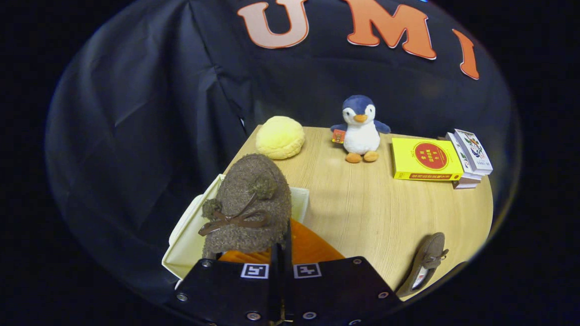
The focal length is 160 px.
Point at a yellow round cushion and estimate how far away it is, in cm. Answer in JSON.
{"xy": [280, 133], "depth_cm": 49.7}
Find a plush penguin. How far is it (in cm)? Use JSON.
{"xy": [363, 128], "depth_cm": 44.3}
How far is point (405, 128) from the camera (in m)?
0.574
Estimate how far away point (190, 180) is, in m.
0.782
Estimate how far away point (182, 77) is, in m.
0.616
